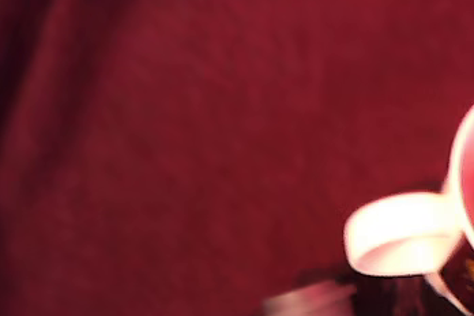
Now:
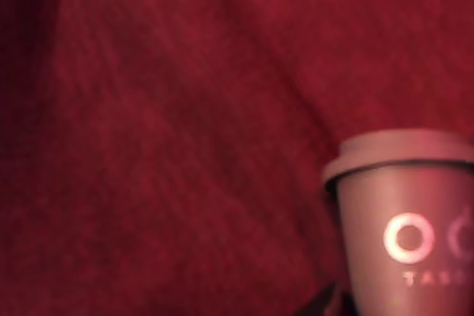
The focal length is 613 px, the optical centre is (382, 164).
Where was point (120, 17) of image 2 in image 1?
[81, 197]
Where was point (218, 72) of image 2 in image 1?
[156, 234]
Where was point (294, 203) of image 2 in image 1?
out of view
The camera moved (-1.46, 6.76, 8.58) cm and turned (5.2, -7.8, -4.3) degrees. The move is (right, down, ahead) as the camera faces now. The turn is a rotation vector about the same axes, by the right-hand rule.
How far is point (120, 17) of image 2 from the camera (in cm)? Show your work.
Same point in image 1: (81, 197)
Lens distortion: small
Without the rotation = (81, 197) rotated by (-5.2, 7.8, 4.3) degrees = (173, 231)
Parallax in y = 231 - 17 = 214 px
Pixels from centre = 231 - 164 = 67 px
Depth = (focal length × move down - pixels from centre × move ahead) / parallax = (613 × 6.76 - 67 × 8.58) / 214 = (4143.88 - 574.86) / 214 = 3569.02 / 214 = 16.7 cm
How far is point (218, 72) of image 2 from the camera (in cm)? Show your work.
Same point in image 1: (156, 234)
Lens distortion: small
Without the rotation = (156, 234) rotated by (-5.2, 7.8, 4.3) degrees = (238, 273)
Parallax in y = 273 - 72 = 201 px
Pixels from centre = 273 - 164 = 109 px
Depth = (focal length × move down - pixels from centre × move ahead) / parallax = (613 × 6.76 - 109 × 8.58) / 201 = (4143.88 - 935.22) / 201 = 3208.66 / 201 = 16.0 cm
